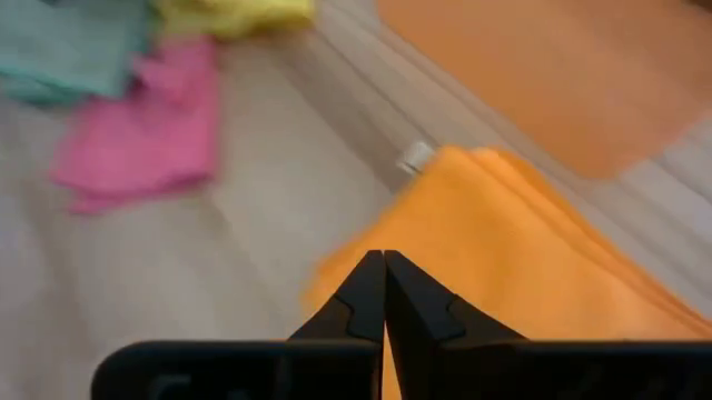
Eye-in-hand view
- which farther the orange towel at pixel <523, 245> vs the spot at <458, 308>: the orange towel at pixel <523, 245>
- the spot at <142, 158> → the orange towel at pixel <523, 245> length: 12.0 inches
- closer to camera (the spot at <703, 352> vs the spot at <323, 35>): the spot at <703, 352>
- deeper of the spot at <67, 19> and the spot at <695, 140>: the spot at <67, 19>
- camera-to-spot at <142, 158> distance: 12.0 inches
